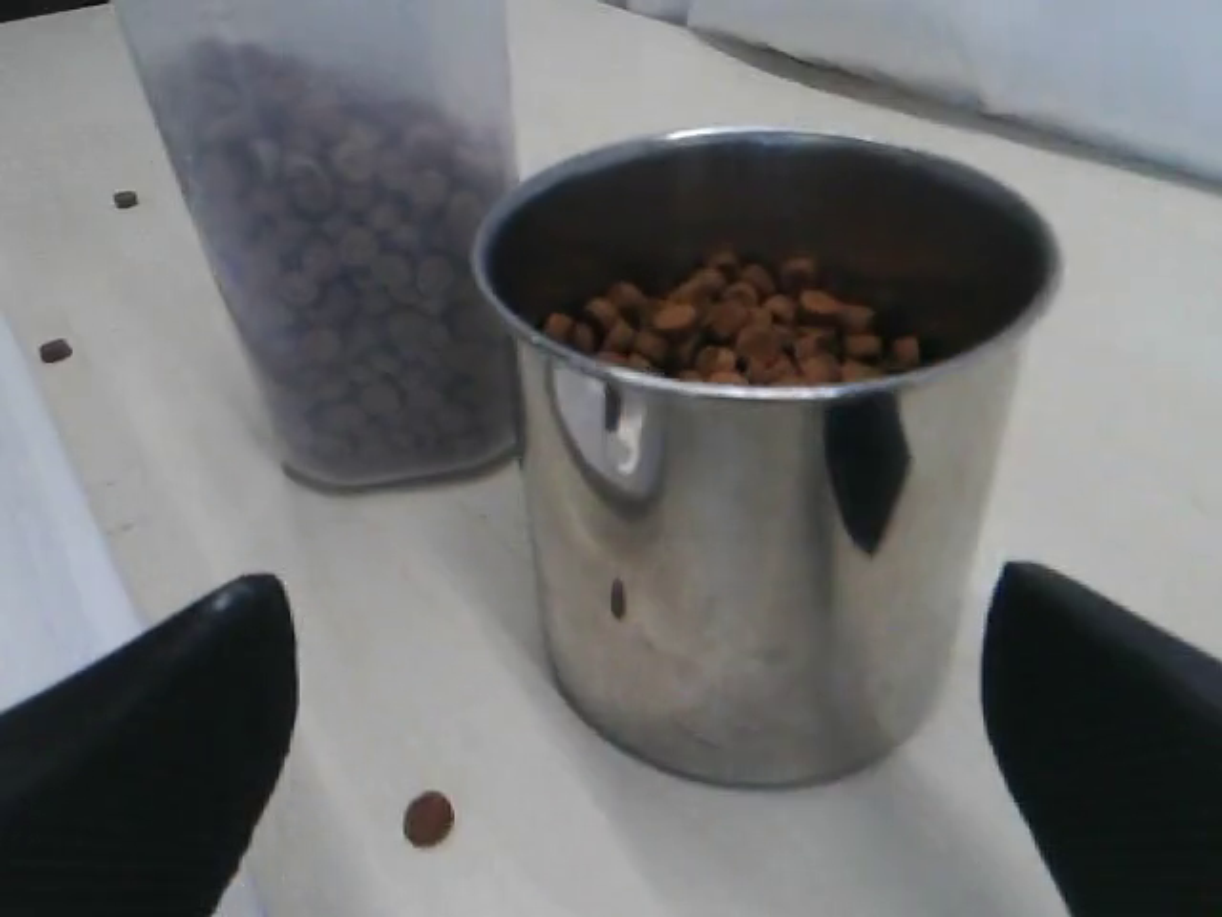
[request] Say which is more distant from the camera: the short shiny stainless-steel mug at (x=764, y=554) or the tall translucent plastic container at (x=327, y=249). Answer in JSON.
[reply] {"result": "tall translucent plastic container"}
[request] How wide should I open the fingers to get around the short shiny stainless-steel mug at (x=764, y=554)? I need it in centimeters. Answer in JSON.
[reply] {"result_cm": 7.2}
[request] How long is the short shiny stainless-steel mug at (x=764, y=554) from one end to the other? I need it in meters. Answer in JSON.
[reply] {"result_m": 0.113}
